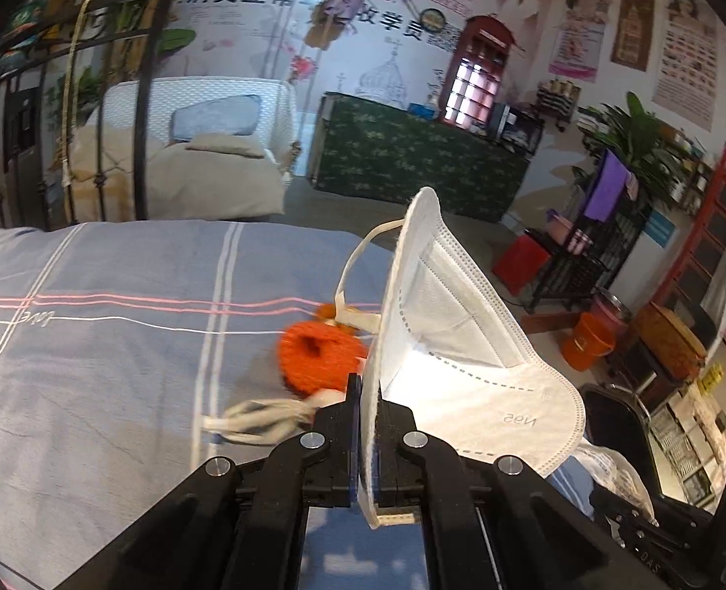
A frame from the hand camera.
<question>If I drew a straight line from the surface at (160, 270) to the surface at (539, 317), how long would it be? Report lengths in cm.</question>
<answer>174.2cm.</answer>
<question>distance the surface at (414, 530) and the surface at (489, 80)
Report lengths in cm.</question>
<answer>313.9cm.</answer>
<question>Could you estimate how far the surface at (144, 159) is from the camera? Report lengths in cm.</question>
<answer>56.9cm.</answer>
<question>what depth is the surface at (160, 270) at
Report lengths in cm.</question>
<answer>34.1cm.</answer>
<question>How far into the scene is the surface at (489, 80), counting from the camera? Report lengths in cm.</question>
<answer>214.1cm.</answer>
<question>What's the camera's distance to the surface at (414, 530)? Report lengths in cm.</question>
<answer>18.1cm.</answer>
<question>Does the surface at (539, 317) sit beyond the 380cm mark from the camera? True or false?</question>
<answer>False.</answer>
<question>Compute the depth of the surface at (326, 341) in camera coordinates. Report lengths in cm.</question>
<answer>26.5cm.</answer>
